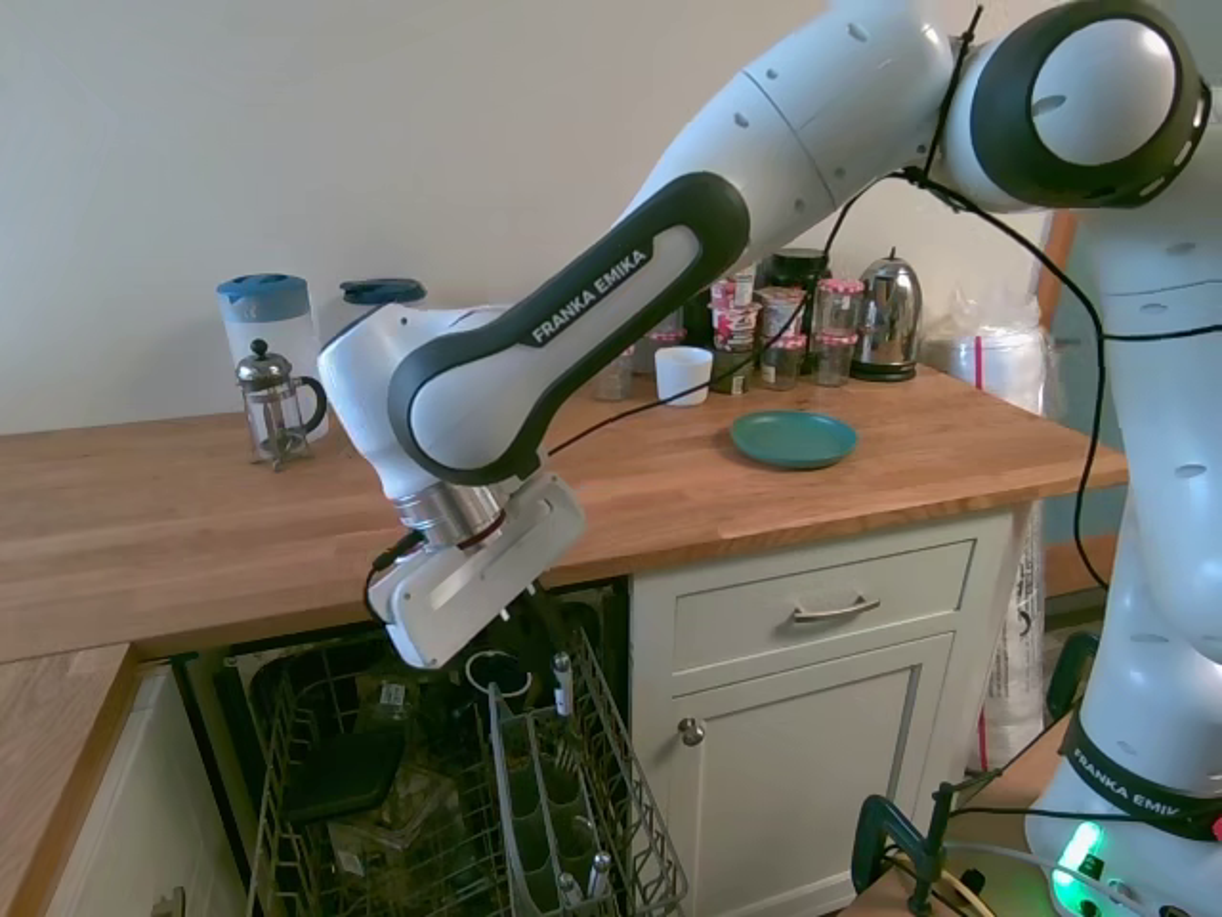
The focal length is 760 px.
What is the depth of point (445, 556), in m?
0.596
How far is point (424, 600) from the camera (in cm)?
58.1
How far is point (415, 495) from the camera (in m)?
0.579
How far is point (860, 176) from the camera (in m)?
0.474
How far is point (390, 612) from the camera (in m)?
0.574
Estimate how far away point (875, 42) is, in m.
0.438
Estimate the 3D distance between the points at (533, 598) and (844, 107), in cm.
44.1
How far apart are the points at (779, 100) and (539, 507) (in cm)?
37.0
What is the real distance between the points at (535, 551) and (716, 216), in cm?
33.1
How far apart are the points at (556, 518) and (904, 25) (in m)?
0.441
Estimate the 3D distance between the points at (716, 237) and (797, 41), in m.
0.134
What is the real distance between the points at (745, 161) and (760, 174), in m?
0.012
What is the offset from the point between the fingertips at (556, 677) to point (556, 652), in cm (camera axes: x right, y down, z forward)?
0.1, -2.5, -1.2
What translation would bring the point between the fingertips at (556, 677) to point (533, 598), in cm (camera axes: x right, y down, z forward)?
-1.8, -7.5, -2.5
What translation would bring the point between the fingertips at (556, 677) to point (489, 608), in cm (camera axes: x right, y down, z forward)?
-5.0, -7.4, -6.3
